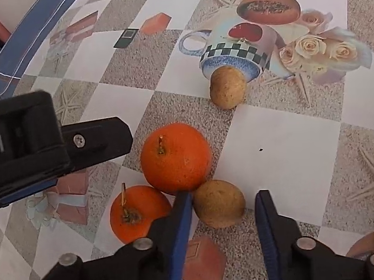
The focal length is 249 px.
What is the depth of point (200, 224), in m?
0.135
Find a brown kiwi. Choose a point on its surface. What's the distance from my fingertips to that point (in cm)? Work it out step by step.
Where the fingertips would meet: pixel (222, 202), depth ≈ 12.9 cm
Brown kiwi: pixel (219, 202), depth ≈ 11.6 cm
Forward = object depth - fingertip depth = 11.6 - 12.9 = -1.3 cm
Right of the fingertips ≈ -0.2 cm
Down from the fingertips ≈ -0.4 cm
Distance = √(forward² + right² + down²) = √((-1.3)² + (-0.2)² + (-0.4)²) = 1.4 cm
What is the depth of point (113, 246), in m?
0.141
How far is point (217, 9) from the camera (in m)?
0.199
